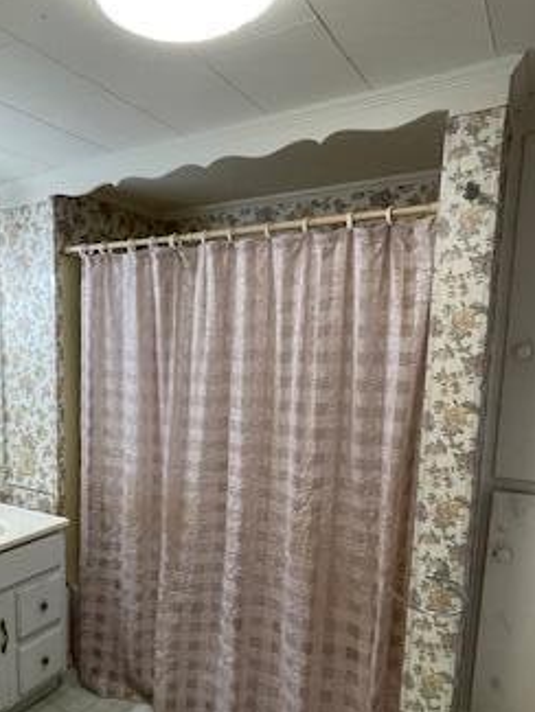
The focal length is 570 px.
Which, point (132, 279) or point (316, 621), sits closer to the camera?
point (316, 621)

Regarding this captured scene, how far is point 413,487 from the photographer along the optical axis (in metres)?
1.79

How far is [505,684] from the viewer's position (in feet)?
6.18

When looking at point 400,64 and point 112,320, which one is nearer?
point 400,64

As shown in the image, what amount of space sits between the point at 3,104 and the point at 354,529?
1683 mm

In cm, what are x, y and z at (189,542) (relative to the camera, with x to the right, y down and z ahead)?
(-30, 71, 204)

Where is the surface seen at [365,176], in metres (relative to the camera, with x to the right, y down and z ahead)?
(0.36, -0.69, 2.53)

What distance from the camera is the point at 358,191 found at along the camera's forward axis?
260cm

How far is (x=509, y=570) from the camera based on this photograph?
6.24 feet

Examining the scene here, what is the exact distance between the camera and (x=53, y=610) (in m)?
2.12

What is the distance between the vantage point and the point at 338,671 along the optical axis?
183 centimetres

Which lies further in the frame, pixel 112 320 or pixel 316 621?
pixel 112 320

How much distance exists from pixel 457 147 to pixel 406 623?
4.45 ft

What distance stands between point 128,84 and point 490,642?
2046mm

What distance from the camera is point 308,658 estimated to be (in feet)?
6.03

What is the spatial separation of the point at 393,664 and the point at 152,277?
1.59 m

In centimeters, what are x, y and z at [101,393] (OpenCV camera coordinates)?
(-70, 17, 231)

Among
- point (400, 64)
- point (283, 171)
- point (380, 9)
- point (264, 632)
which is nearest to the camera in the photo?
point (380, 9)

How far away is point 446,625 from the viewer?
1.68 metres

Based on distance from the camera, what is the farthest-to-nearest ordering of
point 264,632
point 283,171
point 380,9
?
point 283,171
point 264,632
point 380,9

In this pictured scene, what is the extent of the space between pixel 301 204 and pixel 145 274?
867 millimetres

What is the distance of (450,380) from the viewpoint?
171cm

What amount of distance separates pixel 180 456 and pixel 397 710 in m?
1.12
